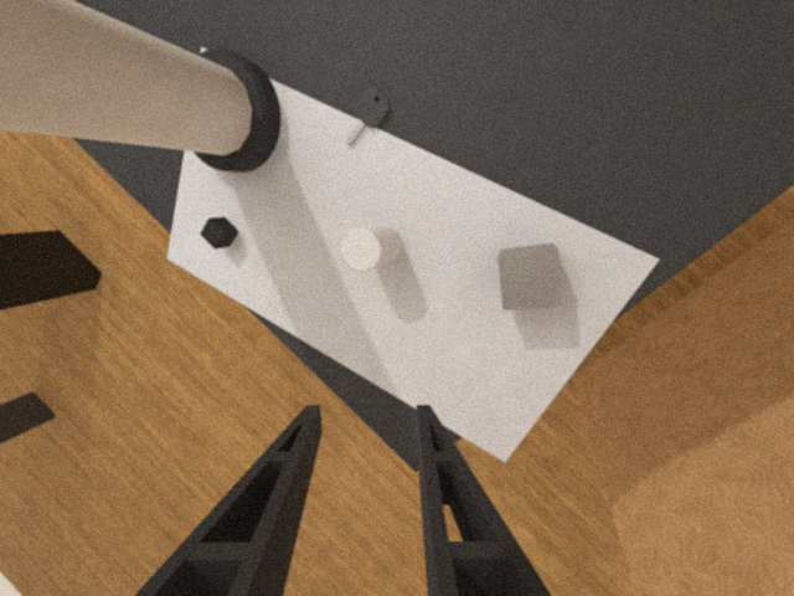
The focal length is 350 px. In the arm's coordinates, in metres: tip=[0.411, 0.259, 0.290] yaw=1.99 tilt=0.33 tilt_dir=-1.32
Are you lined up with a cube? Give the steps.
Cube: pixel (530, 277)
Spot straight below the gripper: (474, 262)
Error right in the image ≈ 0.039 m
Error up in the image ≈ -0.002 m
Image right, in the arm's axes = (cos(yaw), sin(yaw)) = (cos(1.99), sin(1.99)) = (-0.407, 0.913)
Image up, in the arm's axes = (-sin(yaw), cos(yaw)) = (-0.913, -0.407)
Move = error right × image right + error up × image up = 0.039 × (-0.407, 0.913) + (-0.002) × (-0.913, -0.407) = (-0.014, 0.036) m
Target = tip + move = (0.411, 0.259) + (-0.014, 0.036) = (0.397, 0.295) m
Length of the move = √((-0.014)² + 0.036²) = 0.039 m
Lined up (within 0.02 m)? 0.039 ≥ 0.02, so no
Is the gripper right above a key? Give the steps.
Key: pixel (369, 112)
Spot straight below the gripper: (474, 262)
Error right in the image ≈ -0.084 m
Error up in the image ≈ 0.107 m
Image right, in the arm's axes = (cos(yaw), sin(yaw)) = (cos(1.99), sin(1.99)) = (-0.407, 0.913)
Image up, in the arm's axes = (-sin(yaw), cos(yaw)) = (-0.913, -0.407)
Move = error right × image right + error up × image up = -0.084 × (-0.407, 0.913) + 0.107 × (-0.913, -0.407) = (-0.064, -0.120) m
Target = tip + move = (0.411, 0.259) + (-0.064, -0.120) = (0.347, 0.139) m
Length of the move = √((-0.064)² + (-0.120)²) = 0.136 m
Lined up (within 0.02 m)? 0.136 ≥ 0.02, so no
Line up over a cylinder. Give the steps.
Cylinder: pixel (370, 246)
Spot straight below the gripper: (474, 262)
Error right in the image ≈ -0.067 m
Error up in the image ≈ 0.014 m
Image right, in the arm's axes = (cos(yaw), sin(yaw)) = (cos(1.99), sin(1.99)) = (-0.407, 0.913)
Image up, in the arm's axes = (-sin(yaw), cos(yaw)) = (-0.913, -0.407)
Move = error right × image right + error up × image up = -0.067 × (-0.407, 0.913) + 0.014 × (-0.913, -0.407) = (0.014, -0.067) m
Target = tip + move = (0.411, 0.259) + (0.014, -0.067) = (0.425, 0.192) m
Length of the move = √(0.014² + (-0.067)²) = 0.068 m
Lined up already (within 0.02 m)? 0.068 ≥ 0.02, so no
